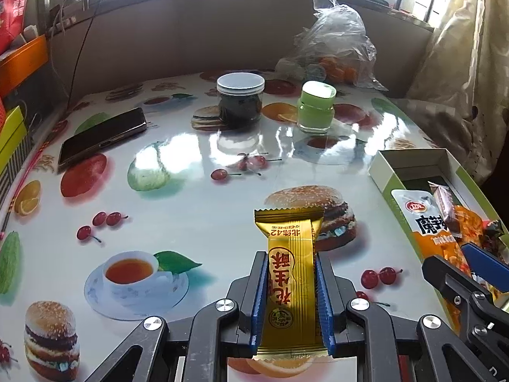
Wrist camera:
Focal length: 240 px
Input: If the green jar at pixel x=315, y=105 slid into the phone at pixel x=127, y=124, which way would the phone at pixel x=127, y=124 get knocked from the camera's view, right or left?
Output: left
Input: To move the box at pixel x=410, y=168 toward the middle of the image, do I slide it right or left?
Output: left
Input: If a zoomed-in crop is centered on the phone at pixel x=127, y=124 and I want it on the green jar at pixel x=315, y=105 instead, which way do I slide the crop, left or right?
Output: right
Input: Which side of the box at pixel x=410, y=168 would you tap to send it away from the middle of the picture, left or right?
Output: left
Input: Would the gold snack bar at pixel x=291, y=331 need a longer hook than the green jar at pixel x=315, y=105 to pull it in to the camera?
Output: no
